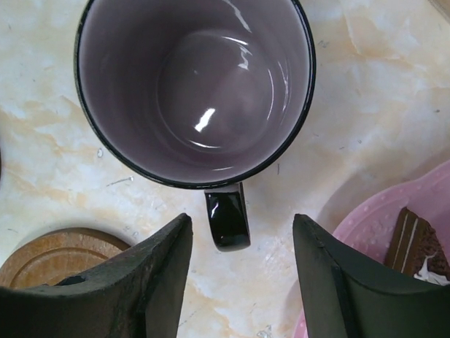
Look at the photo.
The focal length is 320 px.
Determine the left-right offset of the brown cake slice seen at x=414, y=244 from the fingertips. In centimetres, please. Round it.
10 centimetres to the right, roughly.
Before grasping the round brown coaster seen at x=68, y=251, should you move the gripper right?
nope
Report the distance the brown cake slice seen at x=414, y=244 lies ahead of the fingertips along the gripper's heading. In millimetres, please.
About 7 millimetres.
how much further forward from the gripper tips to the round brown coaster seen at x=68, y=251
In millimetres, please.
13 millimetres more.
